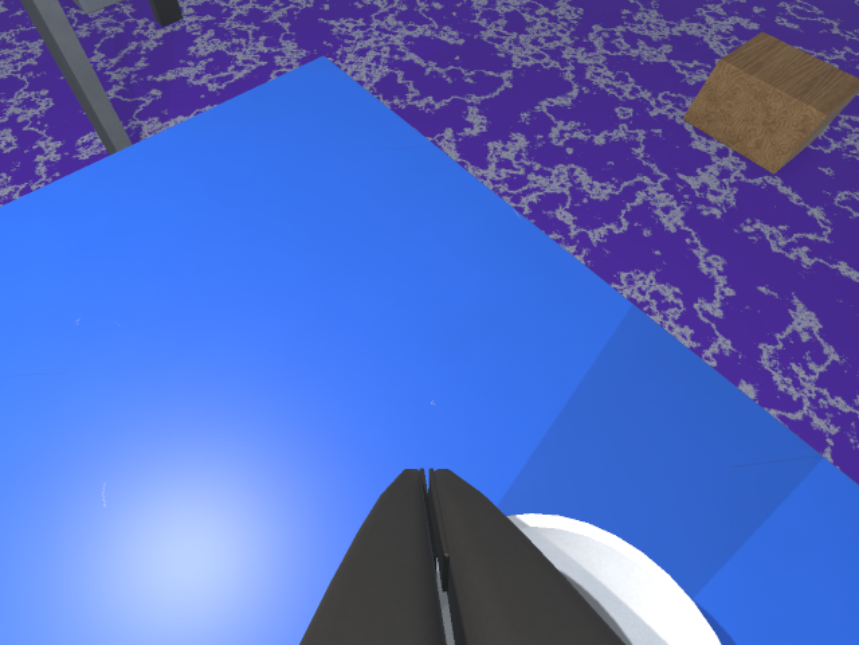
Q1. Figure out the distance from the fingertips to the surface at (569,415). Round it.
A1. 12 centimeters.

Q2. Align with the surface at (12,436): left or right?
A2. Left.

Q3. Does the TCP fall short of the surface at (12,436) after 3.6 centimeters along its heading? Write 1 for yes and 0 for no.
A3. 1

